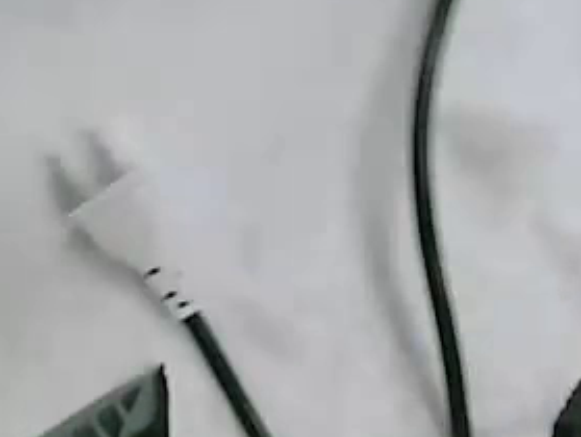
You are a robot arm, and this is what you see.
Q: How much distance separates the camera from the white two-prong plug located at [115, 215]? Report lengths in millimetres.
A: 223
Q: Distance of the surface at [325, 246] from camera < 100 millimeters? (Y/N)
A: N.
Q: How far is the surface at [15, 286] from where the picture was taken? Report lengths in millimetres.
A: 232
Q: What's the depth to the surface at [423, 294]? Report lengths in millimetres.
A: 233
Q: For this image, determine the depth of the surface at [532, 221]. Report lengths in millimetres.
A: 229
